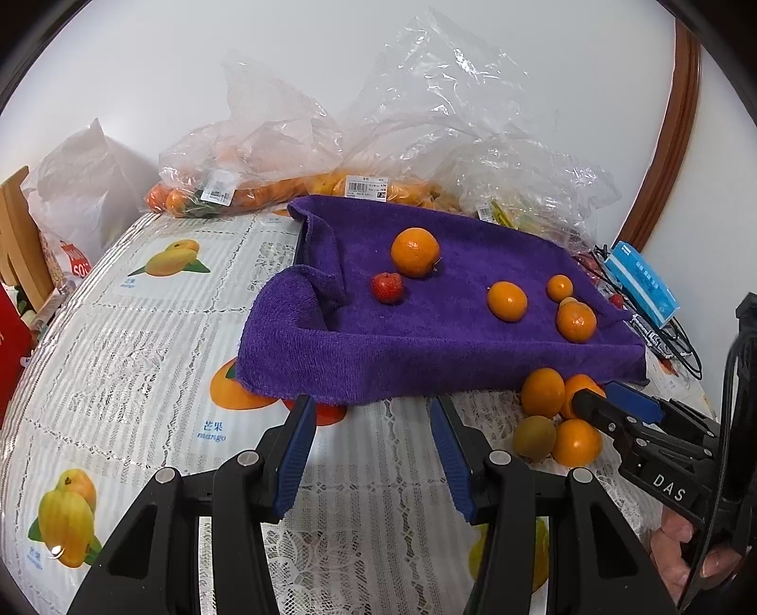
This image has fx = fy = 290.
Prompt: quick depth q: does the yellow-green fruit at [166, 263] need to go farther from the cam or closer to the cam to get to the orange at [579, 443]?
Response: closer

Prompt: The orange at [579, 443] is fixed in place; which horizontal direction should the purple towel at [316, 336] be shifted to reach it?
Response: right

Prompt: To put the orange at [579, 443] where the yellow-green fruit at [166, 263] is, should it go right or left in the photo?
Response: left

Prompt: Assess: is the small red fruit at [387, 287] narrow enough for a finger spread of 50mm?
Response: yes

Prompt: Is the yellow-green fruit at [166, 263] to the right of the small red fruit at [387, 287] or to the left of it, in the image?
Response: left

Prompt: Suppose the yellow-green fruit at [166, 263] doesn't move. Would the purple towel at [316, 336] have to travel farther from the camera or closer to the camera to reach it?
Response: farther

